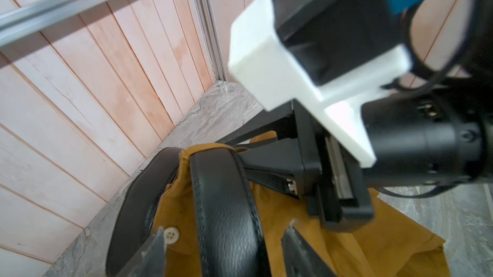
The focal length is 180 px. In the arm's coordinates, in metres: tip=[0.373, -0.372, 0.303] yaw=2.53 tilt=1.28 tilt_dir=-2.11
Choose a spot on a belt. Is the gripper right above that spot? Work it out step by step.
Belt: pixel (223, 190)
Spot straight below the gripper: (224, 234)
Gap right in the image ≈ 0.000 m
Gap up in the image ≈ 0.021 m
Image right, in the arm's axes = (cos(yaw), sin(yaw)) = (cos(2.53), sin(2.53)) = (-0.819, 0.574)
Image up, in the arm's axes = (-sin(yaw), cos(yaw)) = (-0.574, -0.819)
Move = gap right × image right + gap up × image up = 0.000 × (-0.819, 0.574) + 0.021 × (-0.574, -0.819) = (-0.012, -0.017) m
Target = tip + move = (0.373, -0.372) + (-0.012, -0.017) = (0.361, -0.389) m
Length of the move = √((-0.012)² + (-0.017)²) = 0.021 m
Lined up (within 0.02 m)? 0.021 ≥ 0.02, so no
